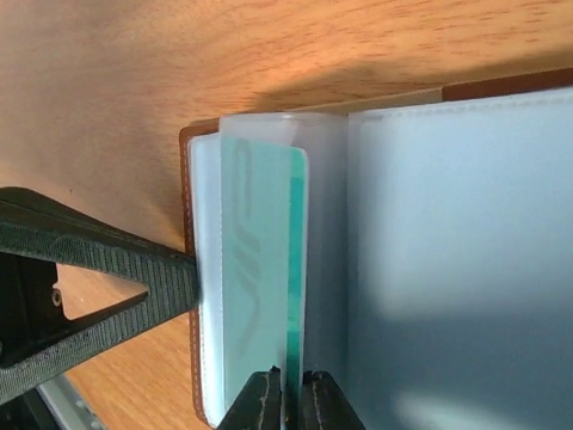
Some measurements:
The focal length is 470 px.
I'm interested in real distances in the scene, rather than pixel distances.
Give me the direct distance from the point at (x=0, y=263) to the point at (x=8, y=67). 10.6 in
So how far away from us is the point at (x=0, y=263) in this picture? 5.6 in
Depth reading at the point at (x=368, y=287)? 3.6 in
